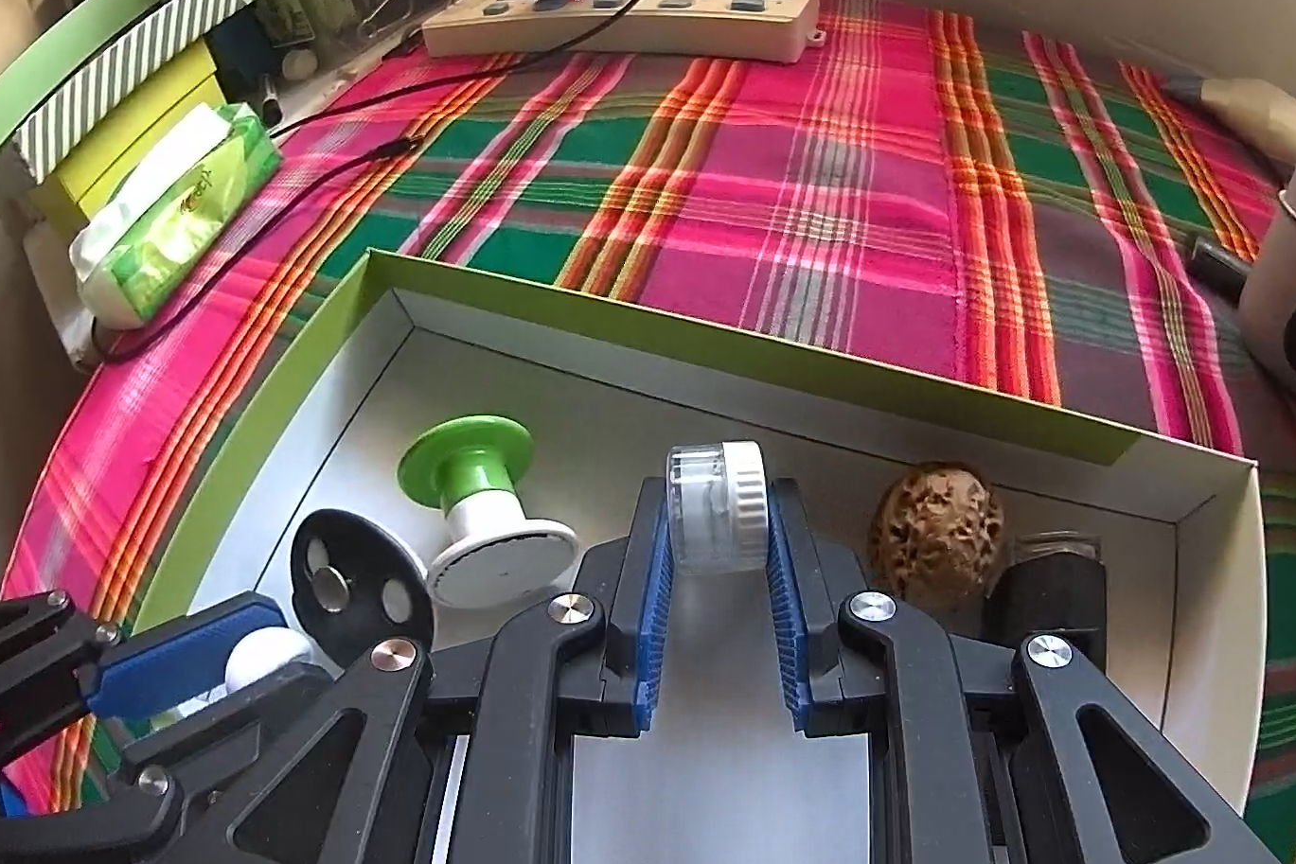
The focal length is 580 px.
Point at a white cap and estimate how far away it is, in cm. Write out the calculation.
Pixel: (717, 505)
Opposite edges: (667, 513), (769, 505)
Size in pixels = √((769 - 667)² + (513 - 505)²) = 102 px
True size ≈ 1.9 cm
Depth = focal length · true size / size in pixels = 580 · 1.9 / 102 = 10.8 cm
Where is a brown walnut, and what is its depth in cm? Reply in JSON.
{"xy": [939, 534], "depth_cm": 9.9}
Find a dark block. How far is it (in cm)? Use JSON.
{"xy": [1047, 590], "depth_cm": 9.4}
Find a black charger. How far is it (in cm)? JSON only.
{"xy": [621, 18], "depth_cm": 28.1}
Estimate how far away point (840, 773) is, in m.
0.094
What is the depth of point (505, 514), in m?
0.107
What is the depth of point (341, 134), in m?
0.272
